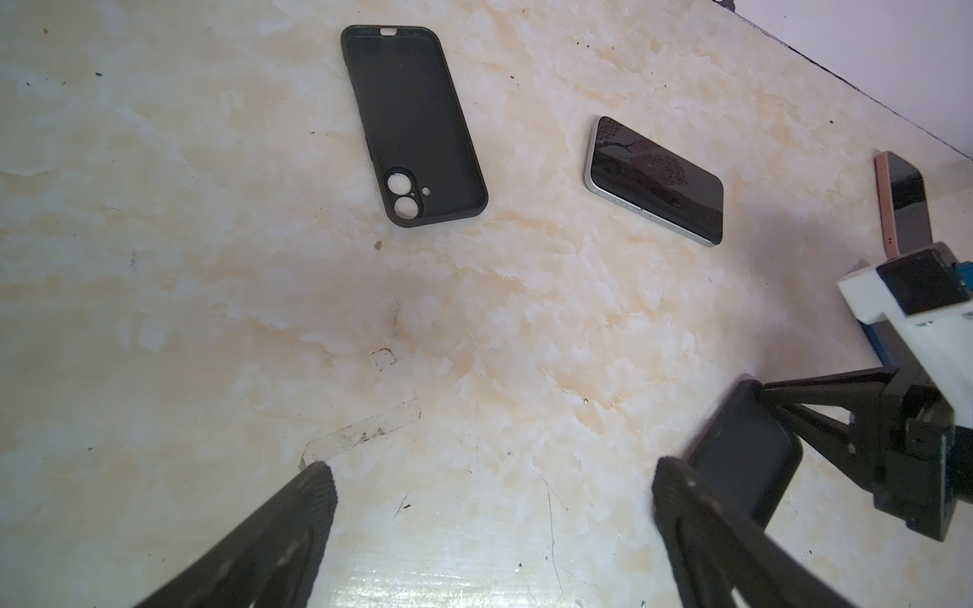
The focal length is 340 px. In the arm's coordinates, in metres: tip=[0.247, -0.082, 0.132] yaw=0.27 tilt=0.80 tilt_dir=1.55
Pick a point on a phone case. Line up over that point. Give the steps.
Phone case: pixel (417, 134)
Going straight down, the gripper lands at: (431, 439)
Offset right in the picture ≈ -0.020 m
Offset up in the picture ≈ 0.197 m
Picture right, in the arm's axes = (cos(yaw), sin(yaw)) = (cos(0.27), sin(0.27)) = (0.964, 0.267)
Picture up, in the arm's axes = (-sin(yaw), cos(yaw)) = (-0.267, 0.964)
Move = offset right × picture right + offset up × picture up = -0.020 × (0.964, 0.267) + 0.197 × (-0.267, 0.964) = (-0.072, 0.185) m
New position = tip + move = (0.247, -0.082) + (-0.072, 0.185) = (0.175, 0.103) m
Distance to move = √((-0.072)² + 0.185²) = 0.199 m
Lined up already (within 0.02 m)? 0.199 ≥ 0.02, so no
